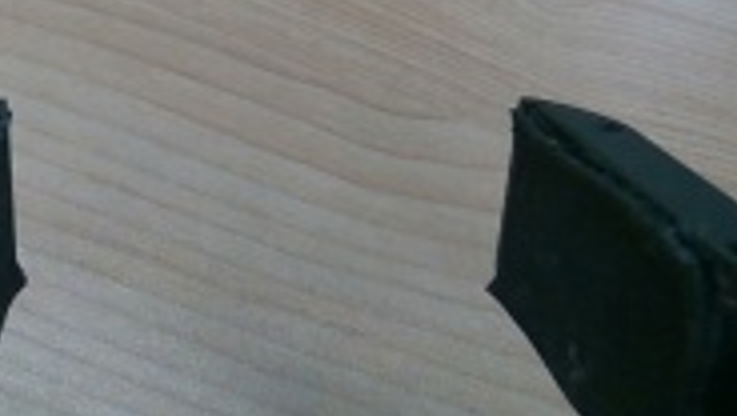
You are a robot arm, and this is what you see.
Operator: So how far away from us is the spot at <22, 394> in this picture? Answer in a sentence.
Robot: Seen from the camera, the spot at <22, 394> lies at a depth of 5.1 inches.
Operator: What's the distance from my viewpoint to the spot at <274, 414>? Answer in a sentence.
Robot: The spot at <274, 414> appears at a camera distance of 5.5 inches.
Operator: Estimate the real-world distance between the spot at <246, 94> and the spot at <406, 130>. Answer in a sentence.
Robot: The 3D distance between the spot at <246, 94> and the spot at <406, 130> comes to 1.3 inches.
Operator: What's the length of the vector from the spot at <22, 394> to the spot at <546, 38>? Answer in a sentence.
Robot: The vector from the spot at <22, 394> to the spot at <546, 38> has a length of 5.2 inches.
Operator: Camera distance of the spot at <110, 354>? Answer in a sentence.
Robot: The spot at <110, 354> is at a depth of 5.3 inches.
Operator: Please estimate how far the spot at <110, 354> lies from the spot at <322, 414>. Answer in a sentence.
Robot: The distance from the spot at <110, 354> to the spot at <322, 414> is 1.4 inches.
